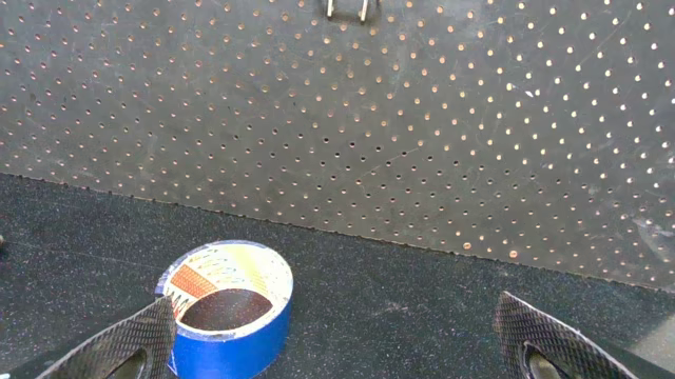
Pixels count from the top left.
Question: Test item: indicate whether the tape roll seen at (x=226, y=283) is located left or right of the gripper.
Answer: left

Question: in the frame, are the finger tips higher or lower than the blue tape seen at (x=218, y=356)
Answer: higher

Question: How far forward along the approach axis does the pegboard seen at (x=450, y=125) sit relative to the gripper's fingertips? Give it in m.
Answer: around 0.237 m

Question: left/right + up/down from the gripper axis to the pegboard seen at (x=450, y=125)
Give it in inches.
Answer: 4.0 in to the right, 0.9 in down

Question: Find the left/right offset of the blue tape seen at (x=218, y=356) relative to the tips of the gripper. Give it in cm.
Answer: 7.0 cm to the left

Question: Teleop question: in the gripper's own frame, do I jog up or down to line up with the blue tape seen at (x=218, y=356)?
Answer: down

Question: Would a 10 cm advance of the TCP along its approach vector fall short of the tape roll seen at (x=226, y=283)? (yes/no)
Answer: yes

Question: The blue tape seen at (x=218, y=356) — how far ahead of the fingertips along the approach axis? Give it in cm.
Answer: around 5.8 cm

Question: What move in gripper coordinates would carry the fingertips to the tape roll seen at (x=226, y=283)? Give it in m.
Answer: 0.093 m to the left, 0.126 m down, 0.139 m forward

